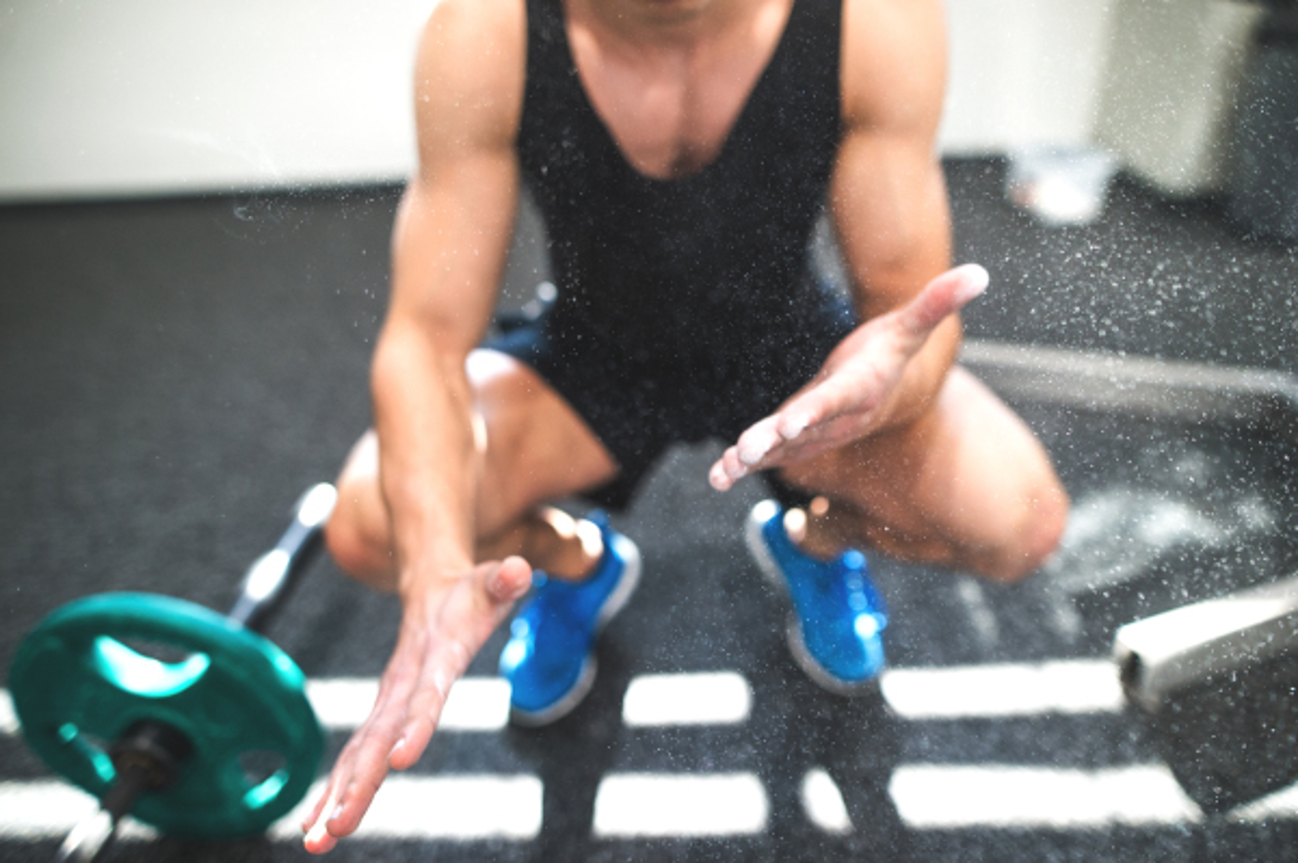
Depth comparison of the teal weight plate @ (178, 693) and the blue sneaker @ (565, 632): the farther is the blue sneaker.
In the real world, the longest dimension of the teal weight plate @ (178, 693) is about 24.7 cm.
The 3D distance between the blue sneaker @ (565, 632) and the teal weight plate @ (178, 693) comes to 32.3 cm.
